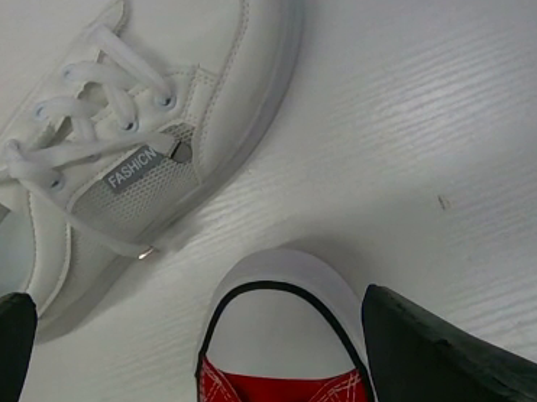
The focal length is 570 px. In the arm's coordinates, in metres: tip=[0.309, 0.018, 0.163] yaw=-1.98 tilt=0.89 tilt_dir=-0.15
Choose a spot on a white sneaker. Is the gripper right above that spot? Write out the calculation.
White sneaker: at (167, 90)
Where the gripper would land: (276, 267)
Offset right in the image: about -0.042 m
Offset up in the image: about 0.074 m
Image right, in the arm's axes = (cos(yaw), sin(yaw)) = (cos(-1.98), sin(-1.98)) = (-0.398, -0.917)
Image up, in the arm's axes = (-sin(yaw), cos(yaw)) = (0.917, -0.398)
Move = offset right * image right + offset up * image up = -0.042 * (-0.398, -0.917) + 0.074 * (0.917, -0.398) = (0.085, 0.009) m
Goal = tip + move = (0.309, 0.018) + (0.085, 0.009) = (0.394, 0.027) m
Length of the move = sqrt(0.085^2 + 0.009^2) = 0.085 m
Lined up (within 0.02 m)? 0.085 >= 0.02, so no
